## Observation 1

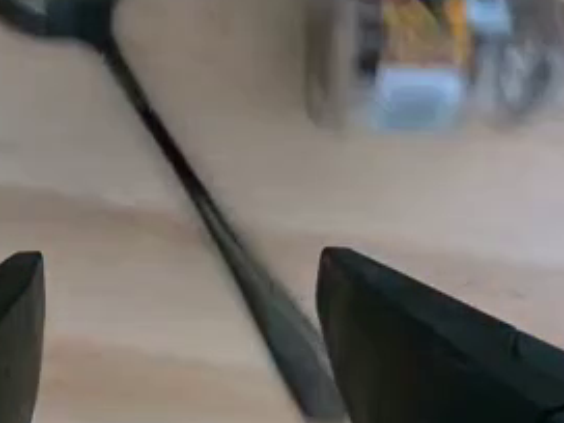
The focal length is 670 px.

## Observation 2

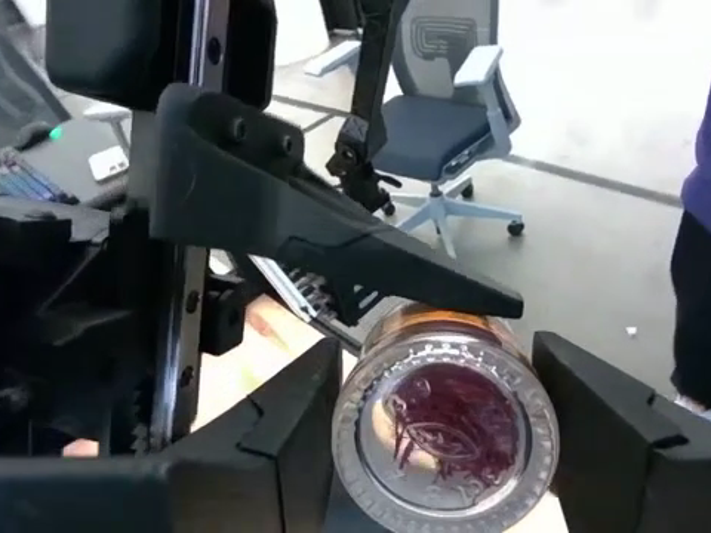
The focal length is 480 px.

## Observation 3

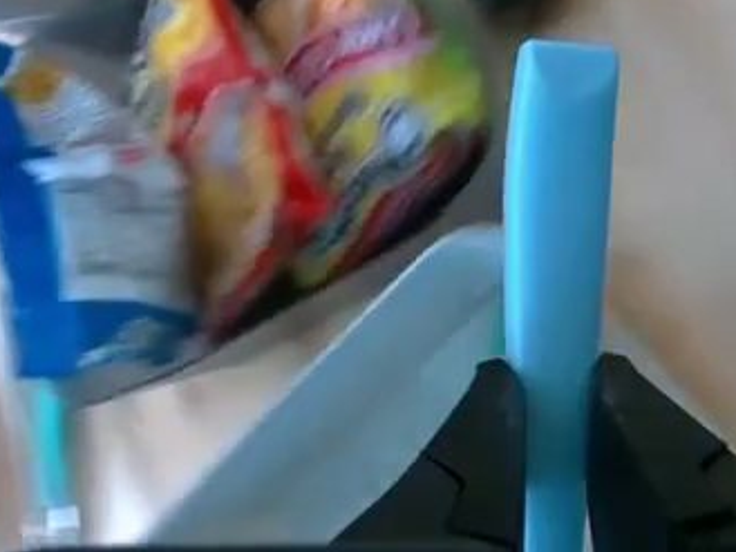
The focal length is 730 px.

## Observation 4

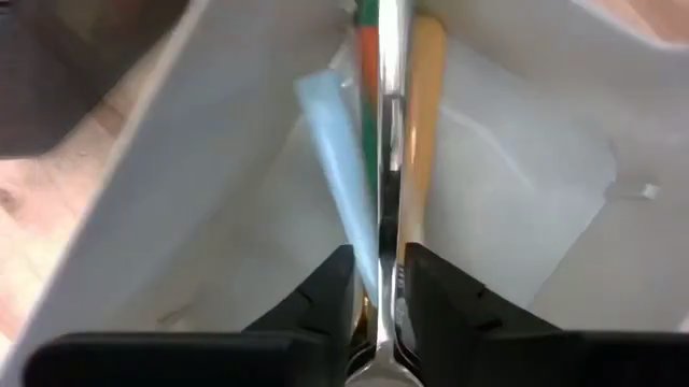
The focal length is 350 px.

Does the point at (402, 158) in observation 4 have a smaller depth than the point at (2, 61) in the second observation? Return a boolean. True
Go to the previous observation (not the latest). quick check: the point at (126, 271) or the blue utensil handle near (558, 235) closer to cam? The blue utensil handle near (558, 235)
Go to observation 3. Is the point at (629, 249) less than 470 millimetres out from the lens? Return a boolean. True
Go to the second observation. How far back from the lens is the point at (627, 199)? 2020 millimetres
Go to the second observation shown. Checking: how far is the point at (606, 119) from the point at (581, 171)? 547 millimetres
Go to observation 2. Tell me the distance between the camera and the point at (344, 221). 100 millimetres
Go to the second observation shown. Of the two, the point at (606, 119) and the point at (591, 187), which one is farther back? The point at (606, 119)
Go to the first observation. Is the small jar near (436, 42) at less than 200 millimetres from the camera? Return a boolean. True
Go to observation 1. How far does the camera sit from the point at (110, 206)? 194 millimetres
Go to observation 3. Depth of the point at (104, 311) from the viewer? 208 millimetres
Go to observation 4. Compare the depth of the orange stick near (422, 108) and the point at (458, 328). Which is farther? The orange stick near (422, 108)
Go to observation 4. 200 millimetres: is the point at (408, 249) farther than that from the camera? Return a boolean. False
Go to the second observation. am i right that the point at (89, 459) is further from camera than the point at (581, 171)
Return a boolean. False
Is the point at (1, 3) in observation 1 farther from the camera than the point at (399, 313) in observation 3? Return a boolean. False
